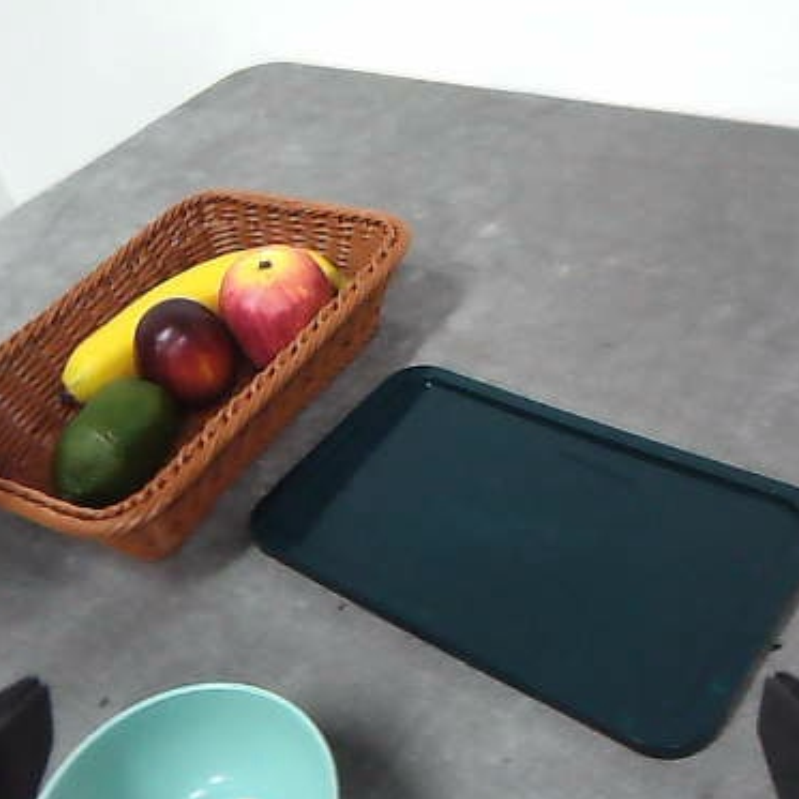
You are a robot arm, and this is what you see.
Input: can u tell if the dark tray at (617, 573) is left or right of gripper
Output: right
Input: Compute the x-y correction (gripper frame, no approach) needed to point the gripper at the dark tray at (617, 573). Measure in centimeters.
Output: right by 10.2 centimeters / down by 14.0 centimeters
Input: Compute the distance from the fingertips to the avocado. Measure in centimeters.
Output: 44.4 centimeters
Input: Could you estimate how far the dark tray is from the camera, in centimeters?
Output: 46.5 centimeters
